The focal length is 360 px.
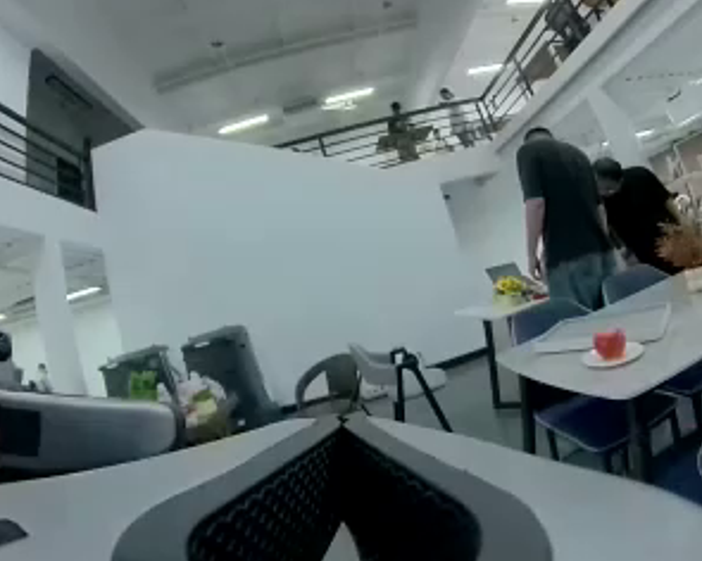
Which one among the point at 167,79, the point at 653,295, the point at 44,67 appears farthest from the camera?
the point at 167,79

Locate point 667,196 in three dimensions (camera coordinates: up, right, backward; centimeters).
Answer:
(45.2, 186.3, -167.5)

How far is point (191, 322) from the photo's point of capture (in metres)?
3.615

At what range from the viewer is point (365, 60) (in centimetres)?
628.6

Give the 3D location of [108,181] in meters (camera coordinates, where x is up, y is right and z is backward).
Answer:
(1.122, -2.880, -3.651)

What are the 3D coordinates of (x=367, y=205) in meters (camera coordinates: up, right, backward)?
(0.817, 0.185, -3.856)

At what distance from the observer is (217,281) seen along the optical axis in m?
3.656

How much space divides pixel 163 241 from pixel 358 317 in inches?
89.96

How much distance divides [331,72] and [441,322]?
5.448 meters

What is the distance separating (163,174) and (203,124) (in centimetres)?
415.5

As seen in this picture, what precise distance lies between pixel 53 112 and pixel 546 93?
23.271 feet

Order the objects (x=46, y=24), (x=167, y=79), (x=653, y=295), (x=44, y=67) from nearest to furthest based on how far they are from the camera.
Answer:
(x=653, y=295)
(x=46, y=24)
(x=44, y=67)
(x=167, y=79)

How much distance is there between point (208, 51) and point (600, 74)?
19.054 feet

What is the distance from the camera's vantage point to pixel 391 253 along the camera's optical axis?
3.860 m

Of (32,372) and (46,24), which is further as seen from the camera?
(32,372)

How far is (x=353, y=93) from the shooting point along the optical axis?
717.8cm

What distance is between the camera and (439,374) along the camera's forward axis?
2108 millimetres

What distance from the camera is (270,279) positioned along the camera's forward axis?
3.695 meters

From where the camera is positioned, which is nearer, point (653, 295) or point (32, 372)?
point (653, 295)

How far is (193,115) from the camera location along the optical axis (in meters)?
6.736

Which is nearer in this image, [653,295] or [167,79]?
[653,295]

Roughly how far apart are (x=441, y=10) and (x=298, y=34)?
8.113 ft

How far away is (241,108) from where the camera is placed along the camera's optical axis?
22.872ft
